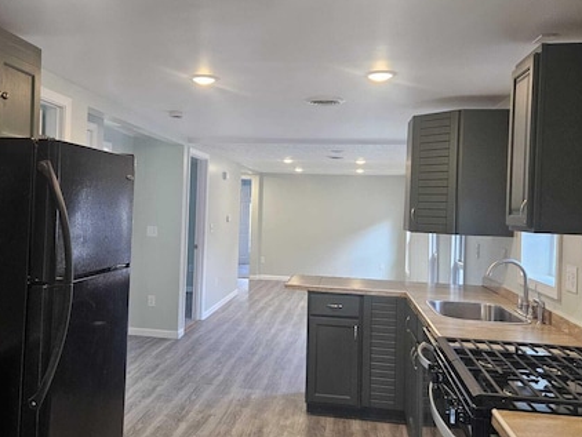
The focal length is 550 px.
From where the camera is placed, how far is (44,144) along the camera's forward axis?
1716 millimetres

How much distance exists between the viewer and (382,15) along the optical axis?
2.08m

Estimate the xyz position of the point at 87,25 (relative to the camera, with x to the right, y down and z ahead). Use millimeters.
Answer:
(-844, -802, 2194)

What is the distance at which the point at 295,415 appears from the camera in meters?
3.77

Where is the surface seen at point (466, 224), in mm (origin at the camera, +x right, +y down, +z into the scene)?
(1027, 29, 3342)

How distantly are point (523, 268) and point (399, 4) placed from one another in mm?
1658

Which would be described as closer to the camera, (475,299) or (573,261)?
(573,261)

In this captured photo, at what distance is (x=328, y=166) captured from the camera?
29.4ft

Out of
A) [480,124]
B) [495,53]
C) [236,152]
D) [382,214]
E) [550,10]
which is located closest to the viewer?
[550,10]

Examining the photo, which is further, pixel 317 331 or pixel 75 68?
pixel 317 331

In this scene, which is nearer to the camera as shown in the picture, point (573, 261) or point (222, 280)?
point (573, 261)

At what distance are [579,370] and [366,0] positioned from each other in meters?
1.43

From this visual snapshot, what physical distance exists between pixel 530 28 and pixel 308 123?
2464mm

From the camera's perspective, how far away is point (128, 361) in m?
4.83

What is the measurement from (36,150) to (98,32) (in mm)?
823

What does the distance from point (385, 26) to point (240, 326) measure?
483cm

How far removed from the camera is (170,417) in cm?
362

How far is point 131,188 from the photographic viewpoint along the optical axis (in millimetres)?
2310

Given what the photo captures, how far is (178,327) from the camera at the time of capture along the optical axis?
225 inches

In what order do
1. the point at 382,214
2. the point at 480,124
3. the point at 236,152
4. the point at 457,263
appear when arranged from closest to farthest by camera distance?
the point at 480,124 < the point at 457,263 < the point at 236,152 < the point at 382,214

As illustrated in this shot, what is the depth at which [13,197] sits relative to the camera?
171cm

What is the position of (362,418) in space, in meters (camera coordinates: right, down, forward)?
(0.47, 1.34, 3.78)

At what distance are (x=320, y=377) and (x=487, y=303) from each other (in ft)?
3.90
